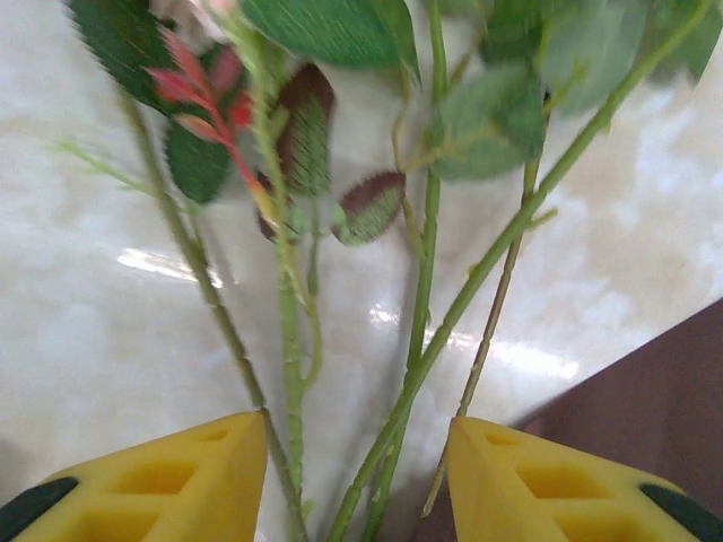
1. Starting from the current fingertip position, how should the arm move in the gripper frame to reach the green stem at (x=380, y=499)?
0.9 cm to the right, then 8.1 cm down, then 4.6 cm forward.
